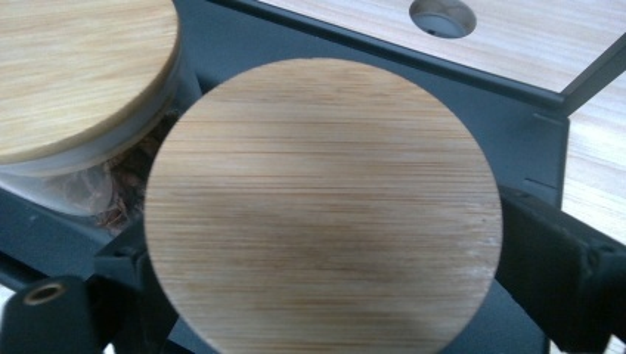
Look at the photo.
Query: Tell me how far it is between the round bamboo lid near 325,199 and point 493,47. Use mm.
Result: The round bamboo lid near 325,199 and point 493,47 are 227 mm apart.
